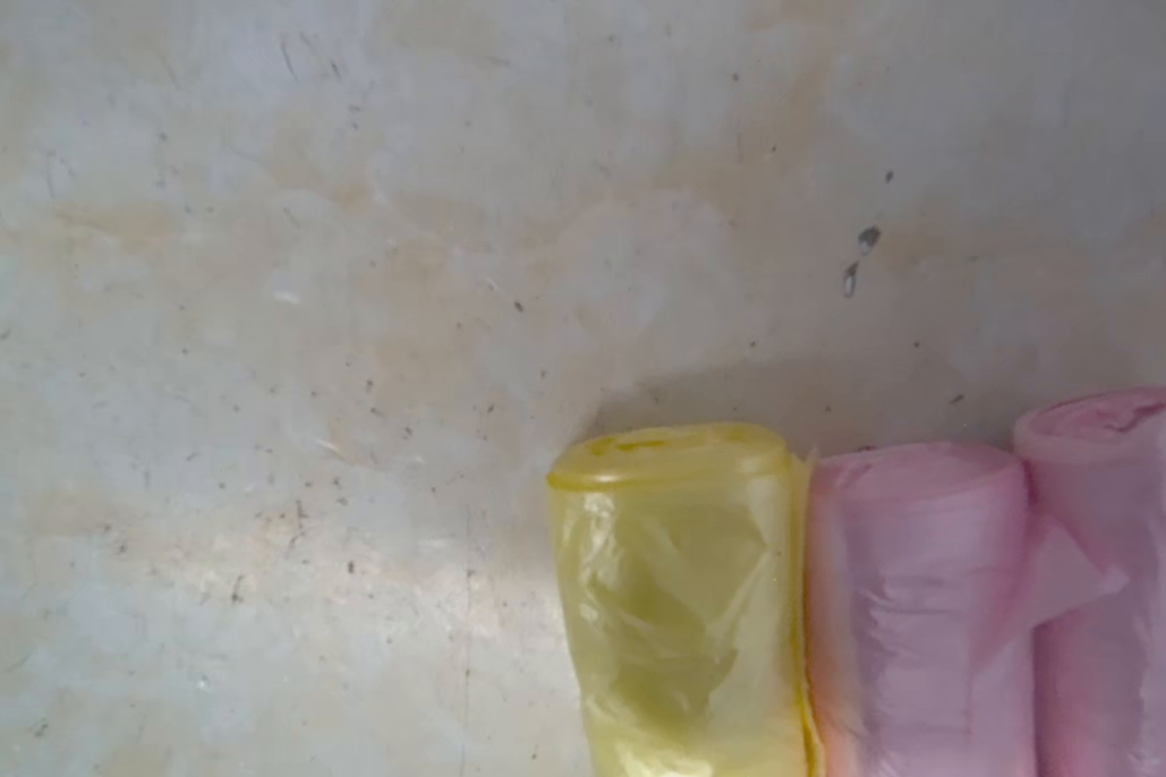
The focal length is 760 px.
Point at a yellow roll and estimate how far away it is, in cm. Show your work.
Location: (682, 716)
Opposite edges: (587, 738), (813, 724)
Size in the image = √((813 − 587)² + (738 − 724)²) = 226 px
Physical size ≈ 3.8 cm
Depth = focal length × physical size / size in the image = 760 × 3.8 / 226 = 12.8 cm
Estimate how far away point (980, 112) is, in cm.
12.8
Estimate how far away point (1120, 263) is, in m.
0.132
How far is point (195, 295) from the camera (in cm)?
13.6
